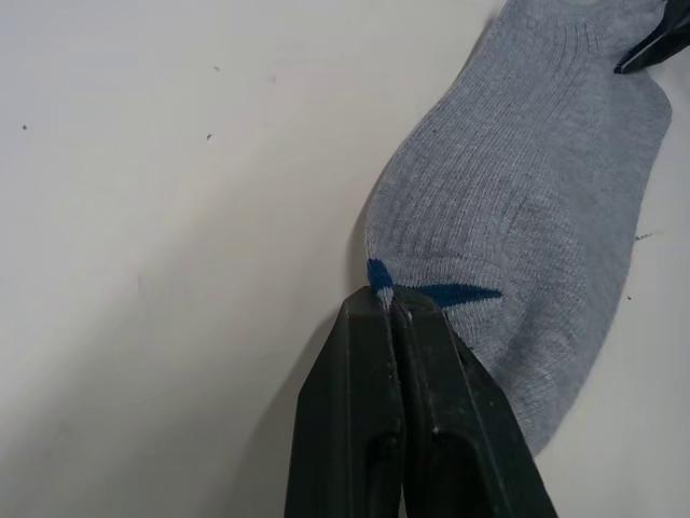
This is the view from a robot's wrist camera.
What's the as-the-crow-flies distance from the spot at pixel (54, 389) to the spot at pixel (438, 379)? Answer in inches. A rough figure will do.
Approx. 3 inches.
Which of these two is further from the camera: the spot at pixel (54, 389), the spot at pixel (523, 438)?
The spot at pixel (54, 389).
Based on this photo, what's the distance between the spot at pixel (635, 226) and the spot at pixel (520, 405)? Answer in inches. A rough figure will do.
Approx. 3 inches.
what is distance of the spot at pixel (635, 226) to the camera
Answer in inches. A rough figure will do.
Approx. 5 inches.
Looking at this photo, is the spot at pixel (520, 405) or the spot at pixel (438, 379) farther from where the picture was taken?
The spot at pixel (520, 405).
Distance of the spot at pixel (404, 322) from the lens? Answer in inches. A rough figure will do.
Approx. 3 inches.
